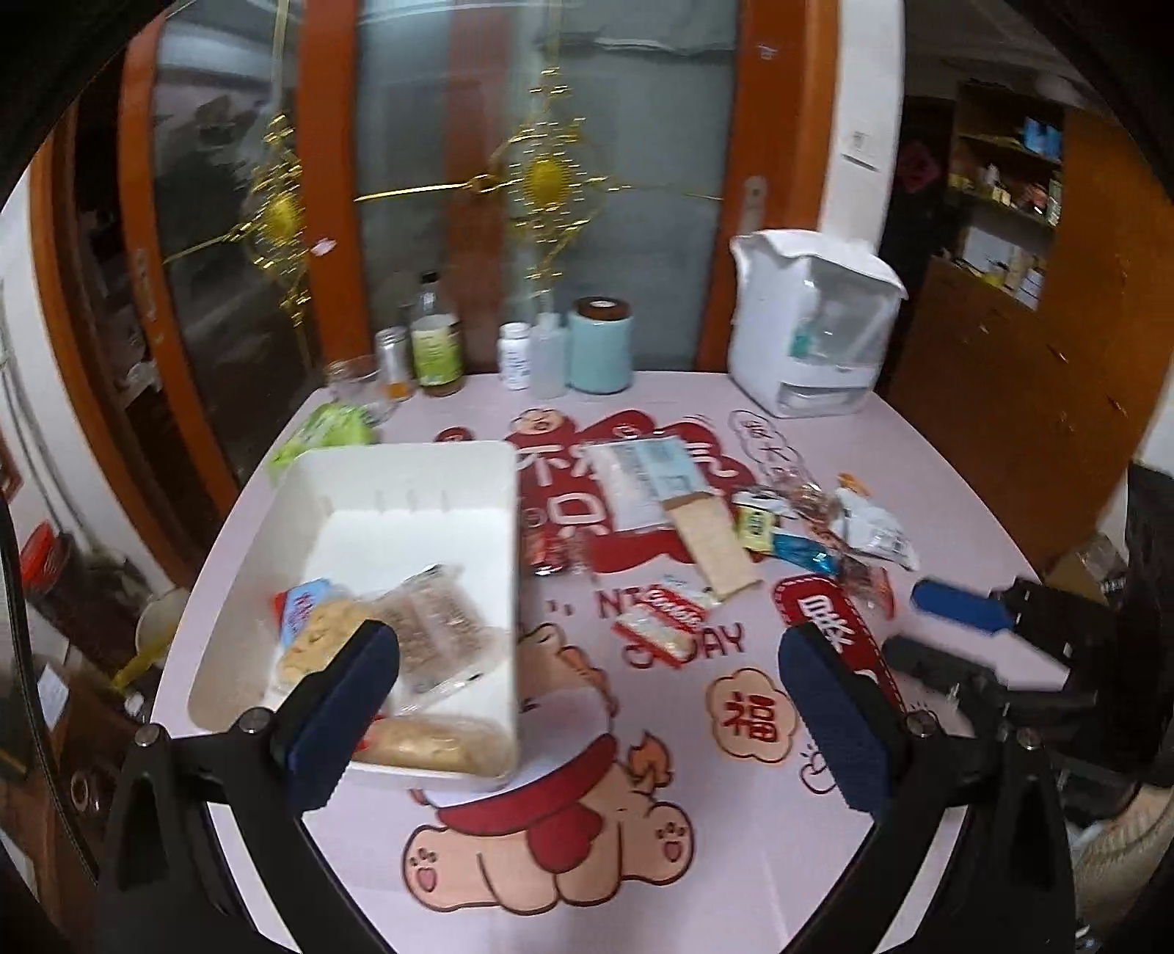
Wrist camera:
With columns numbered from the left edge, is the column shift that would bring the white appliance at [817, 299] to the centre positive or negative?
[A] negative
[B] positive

A

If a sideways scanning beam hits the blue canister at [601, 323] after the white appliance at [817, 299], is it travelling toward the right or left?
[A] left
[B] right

A

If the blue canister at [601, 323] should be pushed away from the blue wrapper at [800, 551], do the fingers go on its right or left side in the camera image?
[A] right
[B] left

A

